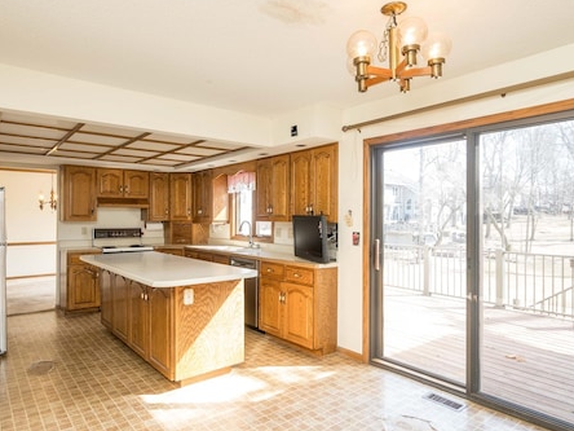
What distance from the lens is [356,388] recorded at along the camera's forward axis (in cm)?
310

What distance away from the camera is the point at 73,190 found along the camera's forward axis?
5.48m

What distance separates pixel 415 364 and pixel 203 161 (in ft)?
11.7

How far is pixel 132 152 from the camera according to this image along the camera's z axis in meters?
4.59

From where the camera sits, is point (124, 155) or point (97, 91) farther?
point (124, 155)

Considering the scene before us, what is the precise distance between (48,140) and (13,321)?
2.58 meters

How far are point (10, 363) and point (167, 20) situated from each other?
339 centimetres

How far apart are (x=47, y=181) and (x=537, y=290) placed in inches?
367

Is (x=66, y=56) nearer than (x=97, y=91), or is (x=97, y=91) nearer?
(x=66, y=56)

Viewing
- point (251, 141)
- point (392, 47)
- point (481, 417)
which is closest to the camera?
point (392, 47)

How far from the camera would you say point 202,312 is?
3.16 meters

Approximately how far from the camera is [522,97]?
263 centimetres

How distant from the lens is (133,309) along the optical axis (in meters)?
3.65

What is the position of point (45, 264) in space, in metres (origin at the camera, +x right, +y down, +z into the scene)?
(-5.32, 1.08, 8.38)

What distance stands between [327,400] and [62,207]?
4.68 metres

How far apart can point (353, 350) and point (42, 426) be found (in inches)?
102

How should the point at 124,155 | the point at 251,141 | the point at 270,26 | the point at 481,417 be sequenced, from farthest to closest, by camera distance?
the point at 124,155, the point at 251,141, the point at 481,417, the point at 270,26

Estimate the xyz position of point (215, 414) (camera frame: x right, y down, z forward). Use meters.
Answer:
(-0.50, 1.37, 2.66)

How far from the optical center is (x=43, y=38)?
2.20m

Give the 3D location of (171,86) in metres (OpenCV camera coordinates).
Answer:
(-0.94, -1.04, 3.07)

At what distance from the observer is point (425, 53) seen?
1.70 metres

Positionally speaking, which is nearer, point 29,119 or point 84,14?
point 84,14

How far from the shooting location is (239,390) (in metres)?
3.04
